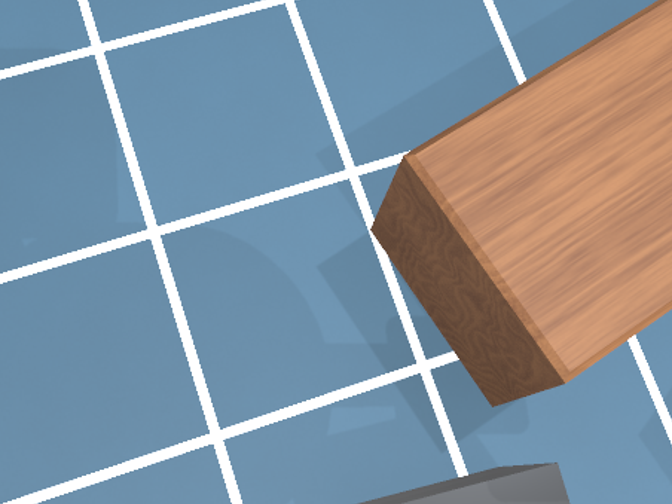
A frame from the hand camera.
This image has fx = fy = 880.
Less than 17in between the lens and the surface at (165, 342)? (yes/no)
yes
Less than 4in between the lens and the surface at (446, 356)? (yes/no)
no
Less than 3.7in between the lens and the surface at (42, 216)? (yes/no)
no
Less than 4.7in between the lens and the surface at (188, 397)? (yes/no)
no
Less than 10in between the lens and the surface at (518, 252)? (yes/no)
yes
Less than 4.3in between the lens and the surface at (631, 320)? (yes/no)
no
